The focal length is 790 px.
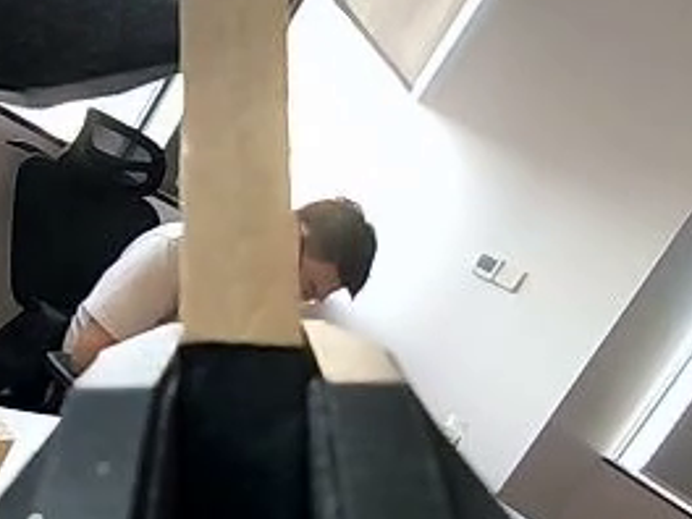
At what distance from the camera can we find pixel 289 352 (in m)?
0.085

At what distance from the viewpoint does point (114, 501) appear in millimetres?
62

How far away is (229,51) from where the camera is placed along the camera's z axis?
98 millimetres

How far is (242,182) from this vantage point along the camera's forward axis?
93 millimetres

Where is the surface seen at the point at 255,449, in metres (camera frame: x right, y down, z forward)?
(-0.009, 0.020, 0.081)

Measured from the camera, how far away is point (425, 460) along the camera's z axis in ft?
0.228

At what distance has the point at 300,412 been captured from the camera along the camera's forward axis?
0.083 metres

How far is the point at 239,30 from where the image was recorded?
99 mm

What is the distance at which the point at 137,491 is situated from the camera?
0.064 metres

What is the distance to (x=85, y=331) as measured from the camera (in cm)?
136.3
